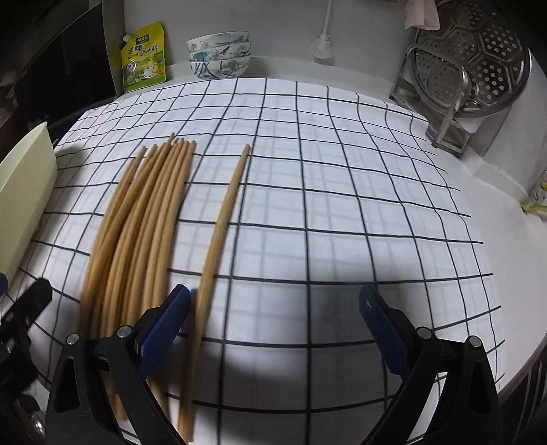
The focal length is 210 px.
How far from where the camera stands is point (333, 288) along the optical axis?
12.4 centimetres

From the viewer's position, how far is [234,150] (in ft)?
0.625

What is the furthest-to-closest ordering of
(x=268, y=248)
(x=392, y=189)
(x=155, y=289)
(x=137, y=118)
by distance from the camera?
1. (x=137, y=118)
2. (x=392, y=189)
3. (x=268, y=248)
4. (x=155, y=289)

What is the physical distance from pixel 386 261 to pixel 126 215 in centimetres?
20.1

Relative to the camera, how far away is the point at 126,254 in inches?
4.61

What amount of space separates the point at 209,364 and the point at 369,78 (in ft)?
1.848

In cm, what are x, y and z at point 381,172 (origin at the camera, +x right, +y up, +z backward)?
(11.0, 6.3, -19.0)

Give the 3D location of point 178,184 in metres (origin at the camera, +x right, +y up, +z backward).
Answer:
(-0.078, 0.040, -0.156)

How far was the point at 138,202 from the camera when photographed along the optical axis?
0.142m

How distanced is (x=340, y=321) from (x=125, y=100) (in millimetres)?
469

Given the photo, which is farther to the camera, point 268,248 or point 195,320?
point 268,248

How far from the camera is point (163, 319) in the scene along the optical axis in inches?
3.06

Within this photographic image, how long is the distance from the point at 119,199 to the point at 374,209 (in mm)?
219

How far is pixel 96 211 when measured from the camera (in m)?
0.141

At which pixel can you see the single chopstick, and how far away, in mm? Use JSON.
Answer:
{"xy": [219, 236], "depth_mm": 136}

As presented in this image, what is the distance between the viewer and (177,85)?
268mm

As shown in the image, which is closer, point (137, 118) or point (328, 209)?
point (328, 209)

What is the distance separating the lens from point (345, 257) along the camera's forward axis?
0.136 meters

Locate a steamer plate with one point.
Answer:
[468, 65]
